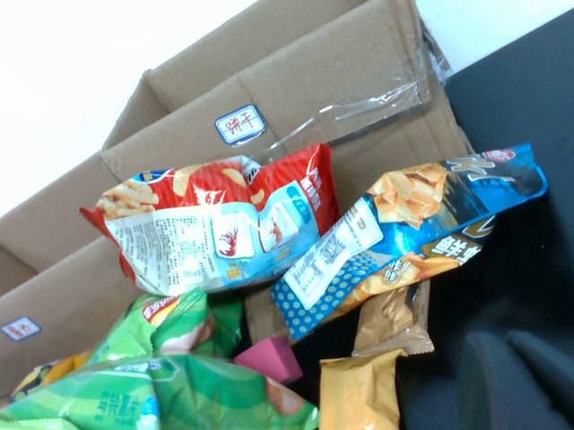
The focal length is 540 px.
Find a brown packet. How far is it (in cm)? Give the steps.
Location: (393, 318)
Endpoints: (359, 320), (427, 316)
Apparent span = √((427 - 359)² + (320 - 316)²) = 68 px
True span ≈ 4.9 cm
Distance = focal length · true span / apparent span = 540 · 4.9 / 68 = 38.9 cm
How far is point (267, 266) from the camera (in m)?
0.423
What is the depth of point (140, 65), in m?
0.617
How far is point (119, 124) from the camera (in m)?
0.510
